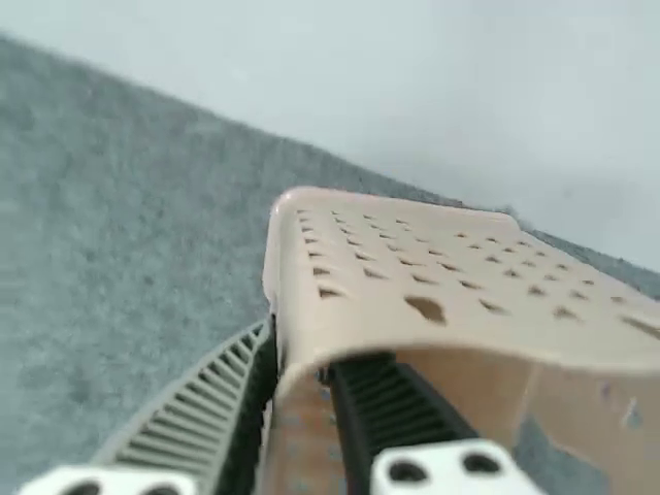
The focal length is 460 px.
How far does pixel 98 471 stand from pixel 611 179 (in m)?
0.33

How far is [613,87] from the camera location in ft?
0.81

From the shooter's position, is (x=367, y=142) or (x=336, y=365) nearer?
(x=336, y=365)

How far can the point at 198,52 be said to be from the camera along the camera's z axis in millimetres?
305

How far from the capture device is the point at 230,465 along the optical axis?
0.08 meters

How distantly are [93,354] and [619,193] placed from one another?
0.33 meters

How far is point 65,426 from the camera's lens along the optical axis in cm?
22.2

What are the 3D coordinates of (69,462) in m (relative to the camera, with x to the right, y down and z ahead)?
(-0.120, 0.098, 0.216)

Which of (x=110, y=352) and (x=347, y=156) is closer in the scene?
(x=110, y=352)

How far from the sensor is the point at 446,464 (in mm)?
72

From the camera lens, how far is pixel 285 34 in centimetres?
27.8

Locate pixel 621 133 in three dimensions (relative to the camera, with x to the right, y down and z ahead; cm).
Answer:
(16.8, -6.7, 26.9)

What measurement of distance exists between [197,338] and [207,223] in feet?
0.23

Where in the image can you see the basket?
(444,299)

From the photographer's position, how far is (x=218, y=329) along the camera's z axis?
25.2cm

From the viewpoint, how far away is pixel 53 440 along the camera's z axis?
0.717 feet

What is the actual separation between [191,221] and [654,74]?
0.26 metres

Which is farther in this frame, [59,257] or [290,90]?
[290,90]
